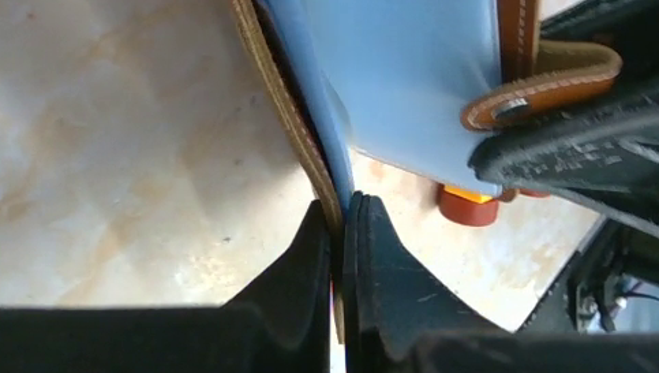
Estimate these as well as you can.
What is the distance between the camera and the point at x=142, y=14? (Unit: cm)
14.9cm.
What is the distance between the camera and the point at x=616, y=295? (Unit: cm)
51.6cm.
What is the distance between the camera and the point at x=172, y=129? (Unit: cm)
16.6cm.
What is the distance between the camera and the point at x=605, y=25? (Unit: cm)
15.4cm.
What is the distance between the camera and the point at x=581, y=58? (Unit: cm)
14.6cm.
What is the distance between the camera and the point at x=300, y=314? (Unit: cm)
8.1cm.
